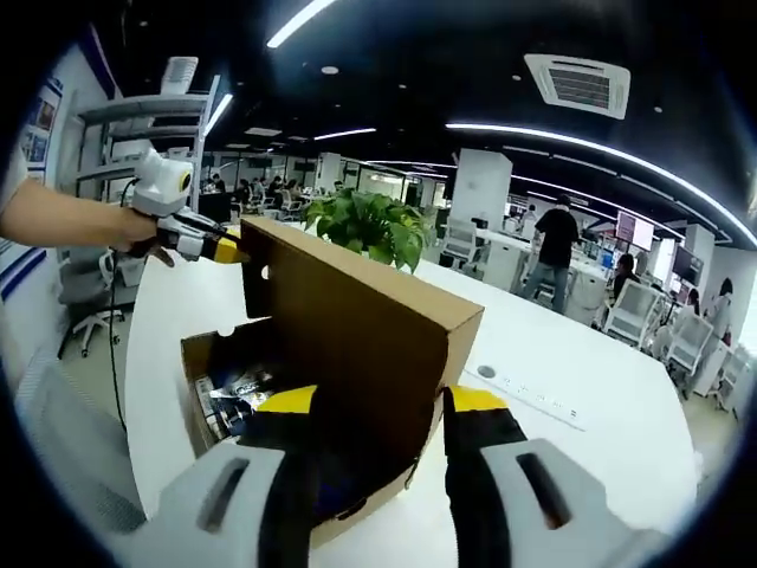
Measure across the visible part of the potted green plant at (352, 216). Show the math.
True span ≈ 33.7 cm
Endpoints: (315, 201), (422, 245)
Span in pixels = sqrt((422 - 315)^2 + (245 - 201)^2) = 116 px
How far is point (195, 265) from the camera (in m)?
0.728
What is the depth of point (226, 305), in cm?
53.1
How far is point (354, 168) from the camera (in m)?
5.861
